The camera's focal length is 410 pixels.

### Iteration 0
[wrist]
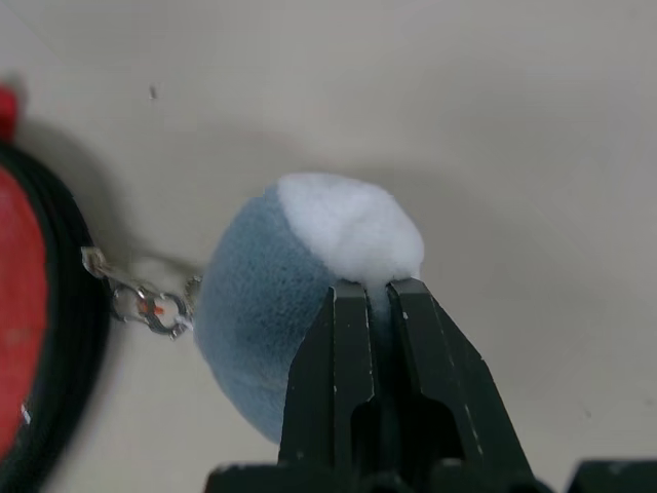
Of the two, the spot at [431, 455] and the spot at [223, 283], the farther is the spot at [223, 283].

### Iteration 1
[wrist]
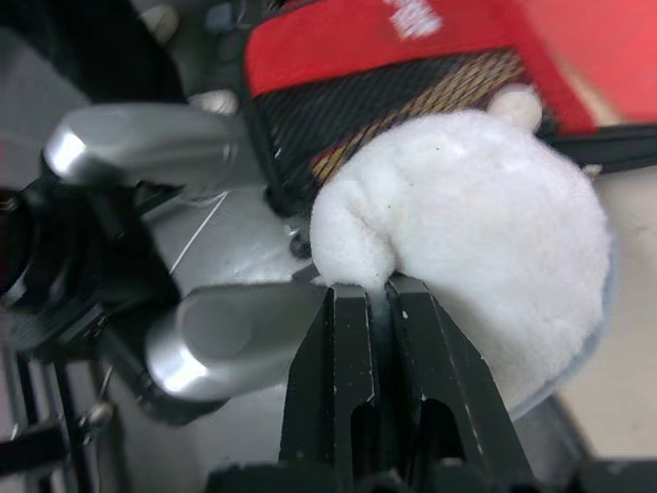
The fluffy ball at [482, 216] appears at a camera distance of 9.3 cm.
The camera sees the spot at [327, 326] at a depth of 7.8 cm.

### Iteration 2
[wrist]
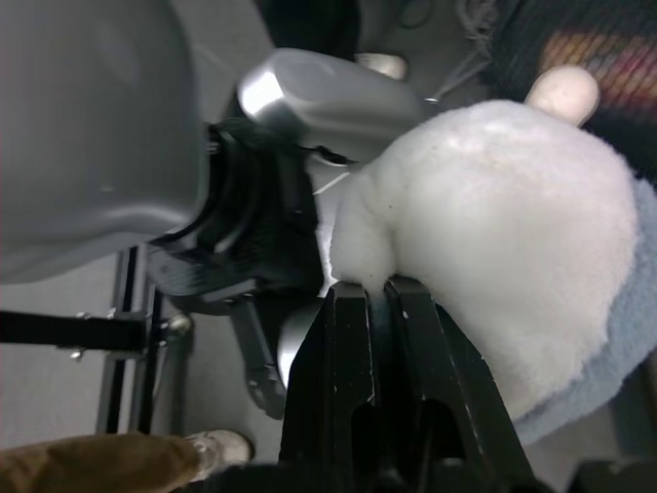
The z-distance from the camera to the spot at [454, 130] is 9.8 cm.
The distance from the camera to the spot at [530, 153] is 9.1 cm.
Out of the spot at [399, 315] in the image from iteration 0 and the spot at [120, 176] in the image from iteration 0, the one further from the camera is the spot at [120, 176] in the image from iteration 0.
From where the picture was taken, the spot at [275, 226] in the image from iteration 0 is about 10.4 cm away.
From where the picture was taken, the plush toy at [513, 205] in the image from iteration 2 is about 8.9 cm away.
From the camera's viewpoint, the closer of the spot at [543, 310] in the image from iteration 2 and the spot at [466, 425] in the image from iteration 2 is the spot at [466, 425] in the image from iteration 2.
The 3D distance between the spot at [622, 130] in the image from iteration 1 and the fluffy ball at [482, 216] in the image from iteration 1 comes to 11.2 cm.
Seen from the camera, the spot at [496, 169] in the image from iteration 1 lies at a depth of 9.7 cm.
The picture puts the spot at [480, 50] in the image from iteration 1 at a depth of 17.6 cm.
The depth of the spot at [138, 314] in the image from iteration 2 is 83.8 cm.
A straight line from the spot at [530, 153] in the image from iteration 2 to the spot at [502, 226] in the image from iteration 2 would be 1.8 cm long.
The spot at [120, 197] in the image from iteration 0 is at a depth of 17.1 cm.
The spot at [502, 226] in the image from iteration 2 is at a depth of 8.9 cm.
